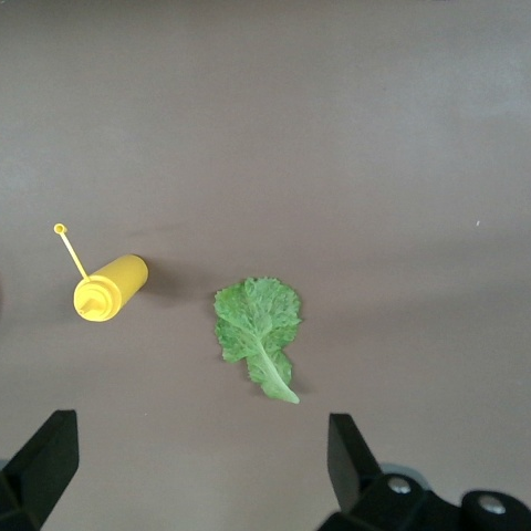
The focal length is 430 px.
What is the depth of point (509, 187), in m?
0.537
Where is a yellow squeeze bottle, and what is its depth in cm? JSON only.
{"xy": [105, 290], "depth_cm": 41.2}
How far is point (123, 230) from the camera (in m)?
0.550
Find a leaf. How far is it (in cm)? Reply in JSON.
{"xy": [258, 309], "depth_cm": 54.8}
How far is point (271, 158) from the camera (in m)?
0.533
